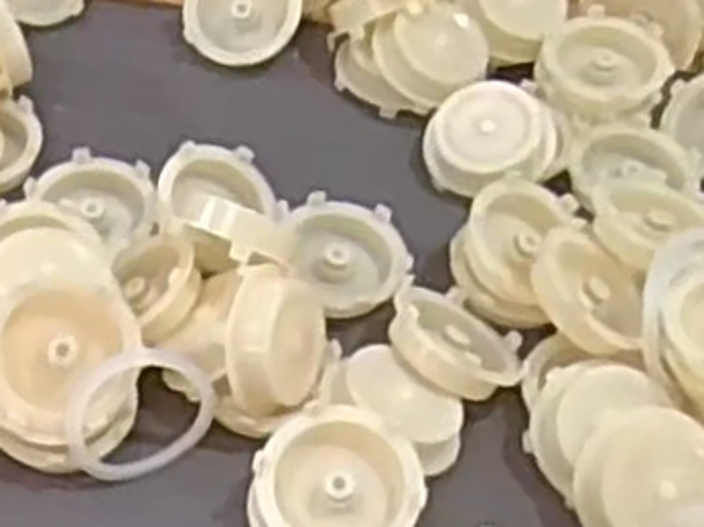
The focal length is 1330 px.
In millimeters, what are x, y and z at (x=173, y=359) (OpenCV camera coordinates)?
(-67, 36, 499)

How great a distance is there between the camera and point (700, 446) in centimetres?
50.9

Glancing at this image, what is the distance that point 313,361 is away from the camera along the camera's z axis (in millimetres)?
525

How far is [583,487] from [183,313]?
0.541 feet

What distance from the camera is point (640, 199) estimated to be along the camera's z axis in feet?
1.91

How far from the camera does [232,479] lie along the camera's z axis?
20.06 inches

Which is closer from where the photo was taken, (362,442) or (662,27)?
(362,442)

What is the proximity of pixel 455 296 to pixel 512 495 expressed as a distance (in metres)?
0.09

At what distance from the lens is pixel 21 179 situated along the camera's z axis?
59.3 centimetres

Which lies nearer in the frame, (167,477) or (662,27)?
(167,477)

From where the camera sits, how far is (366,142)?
638mm

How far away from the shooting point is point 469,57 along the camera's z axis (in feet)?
2.12

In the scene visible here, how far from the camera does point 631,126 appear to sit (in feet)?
2.14

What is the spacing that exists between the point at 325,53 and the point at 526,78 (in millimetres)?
99

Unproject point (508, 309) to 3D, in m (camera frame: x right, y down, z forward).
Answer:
(0.064, 0.019, 0.567)

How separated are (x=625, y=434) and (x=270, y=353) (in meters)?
0.13

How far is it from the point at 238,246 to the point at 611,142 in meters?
0.22

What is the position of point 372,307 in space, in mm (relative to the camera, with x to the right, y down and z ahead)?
(8, 18, 564)

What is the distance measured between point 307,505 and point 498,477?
0.09 metres

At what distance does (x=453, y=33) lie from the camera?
2.116 ft
